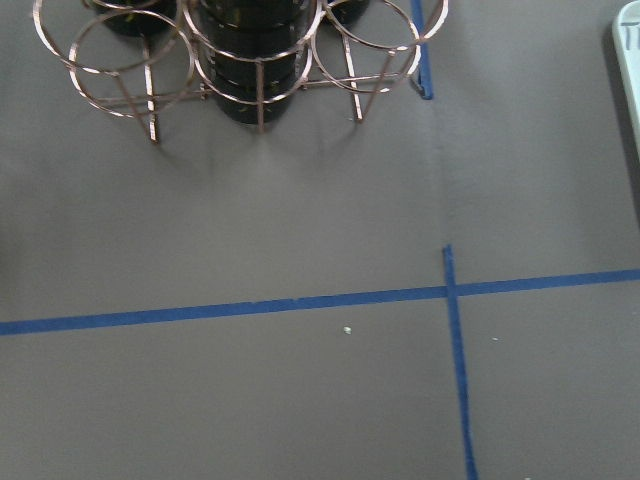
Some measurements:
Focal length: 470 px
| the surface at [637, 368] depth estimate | 40 centimetres |
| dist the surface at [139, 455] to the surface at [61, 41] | 34 centimetres |
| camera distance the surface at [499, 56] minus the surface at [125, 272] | 8 centimetres |
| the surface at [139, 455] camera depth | 34 centimetres |
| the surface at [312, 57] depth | 41 centimetres |
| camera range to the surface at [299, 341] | 37 centimetres |
